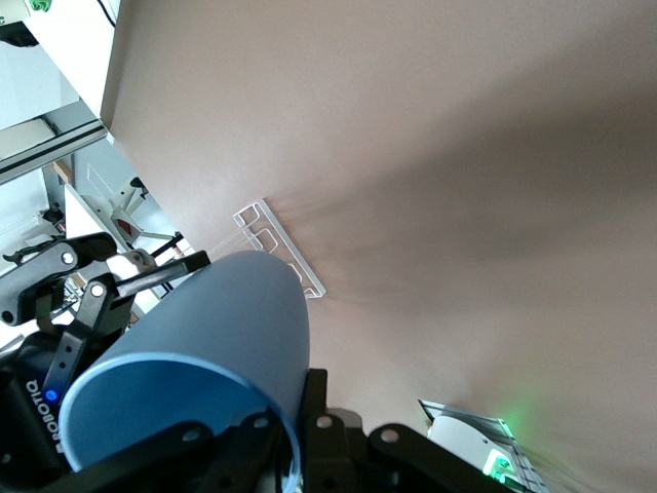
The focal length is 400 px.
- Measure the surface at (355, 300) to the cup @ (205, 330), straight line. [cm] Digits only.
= 67.0
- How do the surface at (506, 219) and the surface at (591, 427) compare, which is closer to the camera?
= surface at (506, 219)
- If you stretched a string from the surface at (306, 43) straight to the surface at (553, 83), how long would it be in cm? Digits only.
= 28.6
